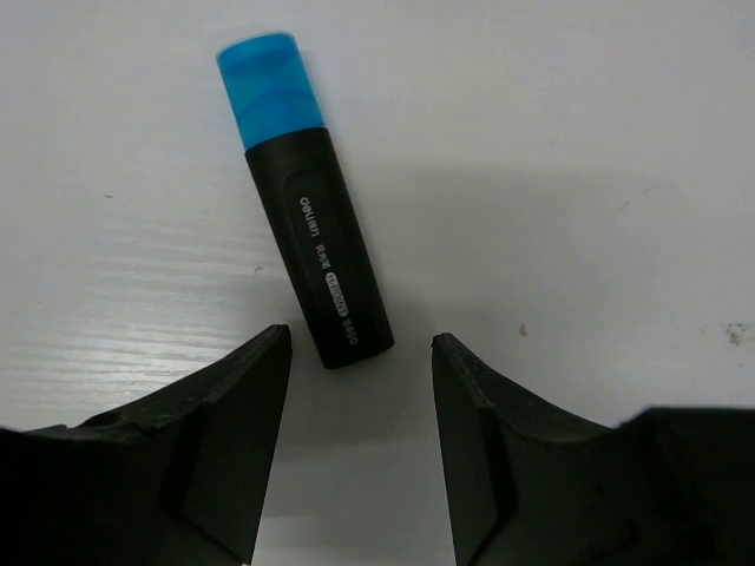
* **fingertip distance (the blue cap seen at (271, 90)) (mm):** 82
